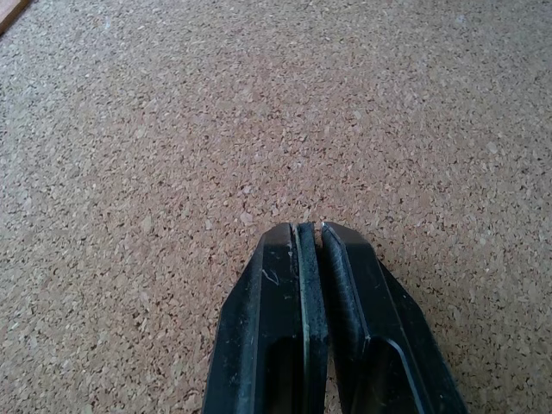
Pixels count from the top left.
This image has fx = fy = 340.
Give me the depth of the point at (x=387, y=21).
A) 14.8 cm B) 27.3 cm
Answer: A
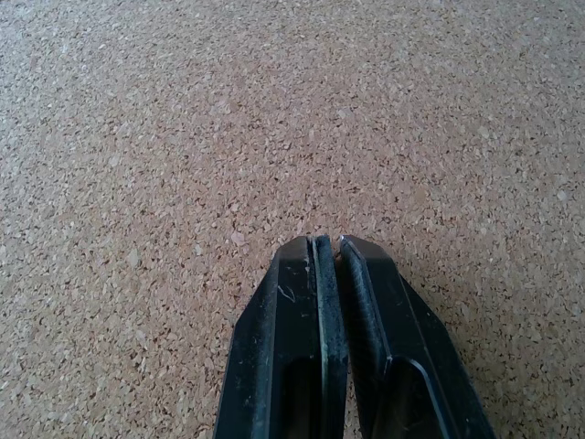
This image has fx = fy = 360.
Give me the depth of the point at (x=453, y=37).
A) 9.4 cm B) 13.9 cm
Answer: B
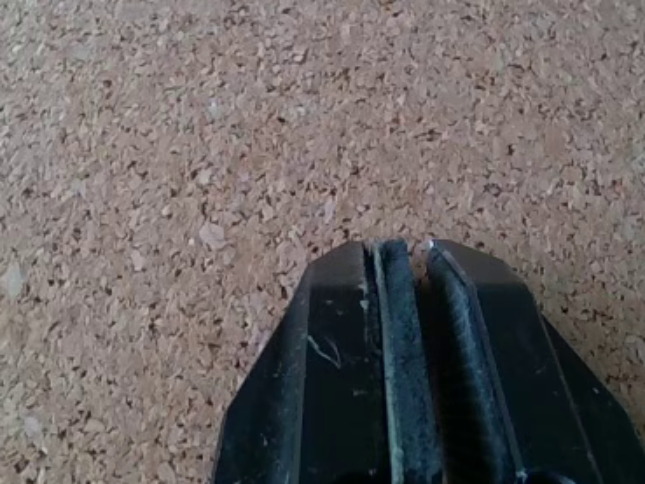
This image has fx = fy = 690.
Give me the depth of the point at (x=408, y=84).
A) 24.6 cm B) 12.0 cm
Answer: B
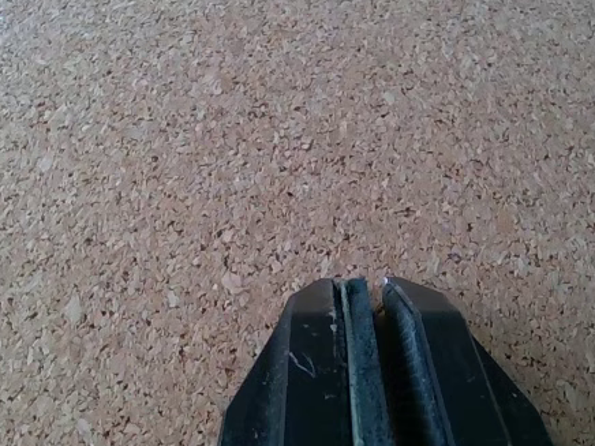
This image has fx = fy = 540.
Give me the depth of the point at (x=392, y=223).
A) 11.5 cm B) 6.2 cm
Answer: A
